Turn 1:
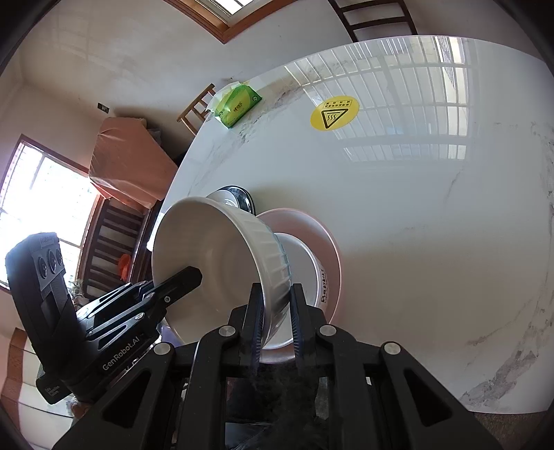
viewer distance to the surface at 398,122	0.24 m.
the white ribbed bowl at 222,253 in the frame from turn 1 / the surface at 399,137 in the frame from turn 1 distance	0.27 m.
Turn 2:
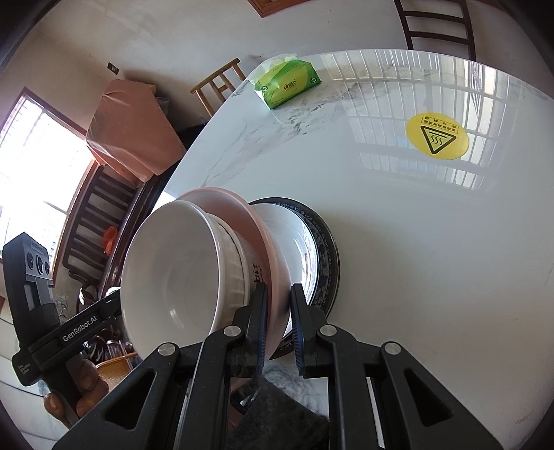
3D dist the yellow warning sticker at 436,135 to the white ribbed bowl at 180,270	0.35 m.
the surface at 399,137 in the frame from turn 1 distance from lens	0.23 m.
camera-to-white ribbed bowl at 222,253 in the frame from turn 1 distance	0.17 m.
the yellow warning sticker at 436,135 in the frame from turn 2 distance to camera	0.20 m.
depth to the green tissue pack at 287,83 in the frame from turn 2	0.35 m.
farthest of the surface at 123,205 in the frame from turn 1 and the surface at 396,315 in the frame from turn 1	The surface at 123,205 in the frame from turn 1.
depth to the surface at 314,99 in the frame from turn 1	0.37 m.
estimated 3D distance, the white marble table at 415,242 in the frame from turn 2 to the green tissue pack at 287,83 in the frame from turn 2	0.38 m.
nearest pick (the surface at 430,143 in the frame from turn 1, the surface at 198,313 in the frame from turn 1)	The surface at 198,313 in the frame from turn 1.
